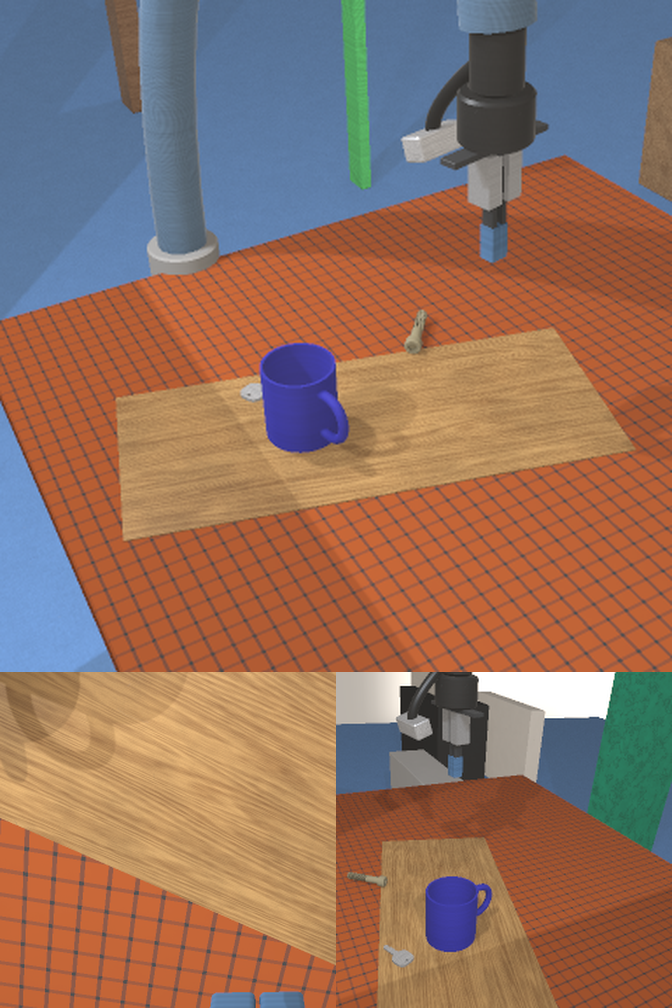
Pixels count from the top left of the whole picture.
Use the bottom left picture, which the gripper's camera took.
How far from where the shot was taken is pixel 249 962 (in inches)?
12.09

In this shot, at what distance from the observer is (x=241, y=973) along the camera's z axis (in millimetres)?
312

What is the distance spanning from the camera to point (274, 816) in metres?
0.263

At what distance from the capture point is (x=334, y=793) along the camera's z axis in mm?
251

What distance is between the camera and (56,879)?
30.8cm

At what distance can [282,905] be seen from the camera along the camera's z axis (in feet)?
0.934

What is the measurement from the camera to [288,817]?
0.262 meters
